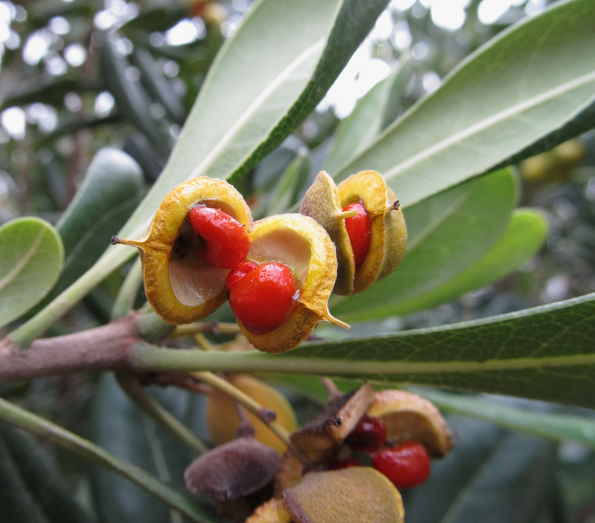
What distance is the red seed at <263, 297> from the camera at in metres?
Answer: Approx. 0.067 meters
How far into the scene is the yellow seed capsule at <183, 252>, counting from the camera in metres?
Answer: Approx. 0.071 meters
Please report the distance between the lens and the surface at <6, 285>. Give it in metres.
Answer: Approx. 0.084 meters
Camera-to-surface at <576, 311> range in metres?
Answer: Approx. 0.070 meters
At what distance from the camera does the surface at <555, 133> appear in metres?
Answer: Approx. 0.087 meters
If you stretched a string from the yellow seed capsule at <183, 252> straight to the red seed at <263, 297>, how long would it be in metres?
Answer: Approx. 0.009 meters
